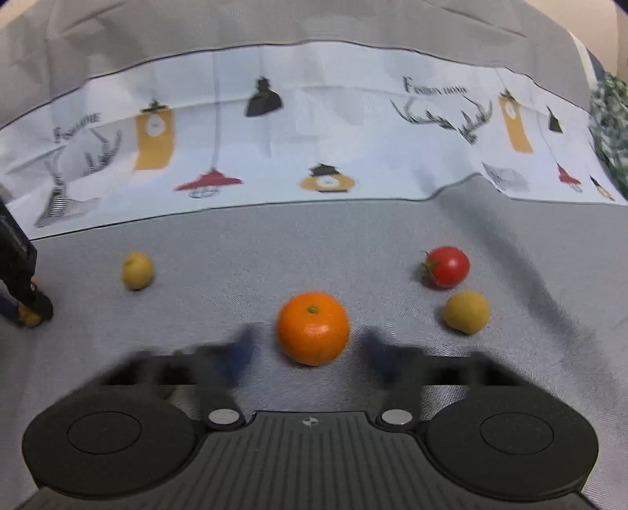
Turn the photo upside down with a half-turn. Is the yellowish fruit seen at (466, 312) then to the right or left of the orange seen at (312, 328)? Answer: Left.
If a cover slid in from the right edge of the image, would the red tomato seen at (448, 266) be hidden after or before the orange seen at (312, 328)? Answer: Before.
Viewed in portrait after a clockwise quarter-turn, does the yellowish fruit seen at (466, 312) lie toward the bottom or top? Answer: Bottom.
